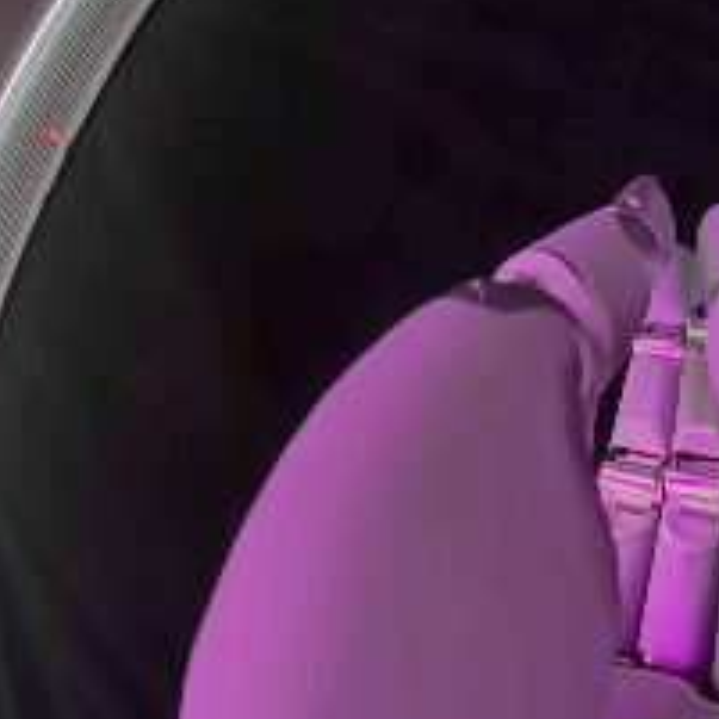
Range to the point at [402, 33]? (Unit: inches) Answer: Maybe 30.3 inches.
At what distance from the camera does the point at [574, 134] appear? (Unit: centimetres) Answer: 58.2 centimetres or so.
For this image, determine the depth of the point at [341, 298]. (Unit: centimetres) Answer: 68.6 centimetres or so.
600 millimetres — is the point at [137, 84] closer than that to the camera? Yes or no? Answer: no
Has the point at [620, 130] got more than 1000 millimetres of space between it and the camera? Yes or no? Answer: no
